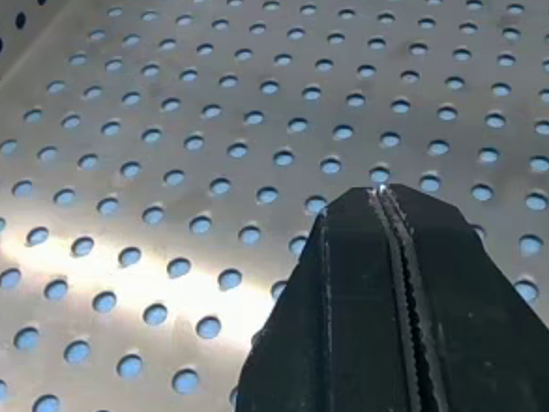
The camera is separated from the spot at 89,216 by 23.5 cm.
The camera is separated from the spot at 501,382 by 6.4 cm.
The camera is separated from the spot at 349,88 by 26.4 cm.
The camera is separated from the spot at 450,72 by 26.5 cm.
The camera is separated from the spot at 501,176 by 23.2 cm.
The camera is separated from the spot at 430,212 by 8.5 cm.
